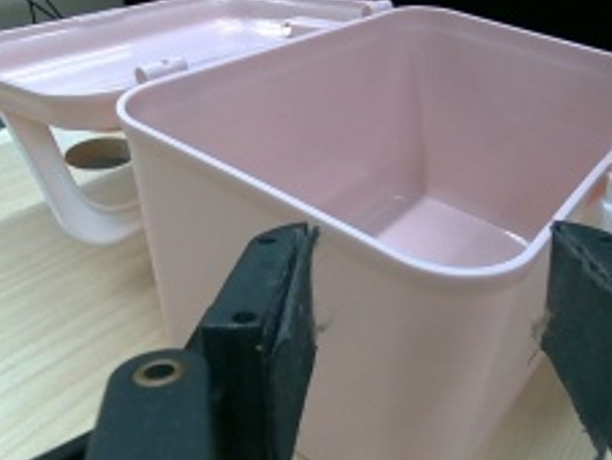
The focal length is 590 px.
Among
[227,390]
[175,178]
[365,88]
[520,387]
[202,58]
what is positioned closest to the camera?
[227,390]

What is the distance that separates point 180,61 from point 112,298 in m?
0.140

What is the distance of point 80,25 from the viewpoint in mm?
371

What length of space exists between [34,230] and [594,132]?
0.328m

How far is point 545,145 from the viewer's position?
33.2 centimetres

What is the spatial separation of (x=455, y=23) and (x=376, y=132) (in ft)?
0.261

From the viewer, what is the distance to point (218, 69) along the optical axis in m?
0.249

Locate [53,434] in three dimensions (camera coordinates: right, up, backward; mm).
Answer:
(-102, -83, -255)

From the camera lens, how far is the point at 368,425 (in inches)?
7.63

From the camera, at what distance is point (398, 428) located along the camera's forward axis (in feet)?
0.605

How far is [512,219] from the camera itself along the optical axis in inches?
14.68

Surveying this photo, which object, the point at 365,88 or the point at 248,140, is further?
the point at 365,88

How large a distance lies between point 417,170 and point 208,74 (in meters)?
0.198

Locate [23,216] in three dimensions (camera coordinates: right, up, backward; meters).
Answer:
(-0.169, 0.008, -0.381)

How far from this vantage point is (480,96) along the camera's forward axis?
347mm

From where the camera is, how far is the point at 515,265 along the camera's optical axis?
0.142 metres

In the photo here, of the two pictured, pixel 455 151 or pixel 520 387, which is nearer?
pixel 520 387

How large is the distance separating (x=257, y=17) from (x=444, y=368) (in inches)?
13.28

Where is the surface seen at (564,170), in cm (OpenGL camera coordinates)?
(15.2, 3.5, -33.0)

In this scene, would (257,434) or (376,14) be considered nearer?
(257,434)

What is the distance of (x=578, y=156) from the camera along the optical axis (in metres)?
0.320

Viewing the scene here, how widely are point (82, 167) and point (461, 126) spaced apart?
26.1 cm

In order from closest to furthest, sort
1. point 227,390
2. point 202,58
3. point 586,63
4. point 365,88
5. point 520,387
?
1. point 227,390
2. point 520,387
3. point 586,63
4. point 365,88
5. point 202,58
